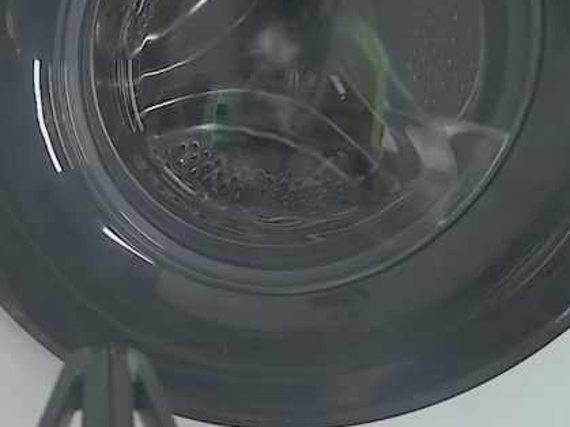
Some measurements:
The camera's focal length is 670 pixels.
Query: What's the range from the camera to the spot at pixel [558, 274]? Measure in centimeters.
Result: About 46.5 cm.
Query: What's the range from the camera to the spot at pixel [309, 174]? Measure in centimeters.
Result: About 50.3 cm.
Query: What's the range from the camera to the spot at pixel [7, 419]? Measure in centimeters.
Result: About 54.4 cm.
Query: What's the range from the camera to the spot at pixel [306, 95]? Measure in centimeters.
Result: About 49.5 cm.
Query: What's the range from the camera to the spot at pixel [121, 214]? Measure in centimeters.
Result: About 50.6 cm.
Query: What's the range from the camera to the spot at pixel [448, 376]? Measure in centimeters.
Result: About 48.0 cm.
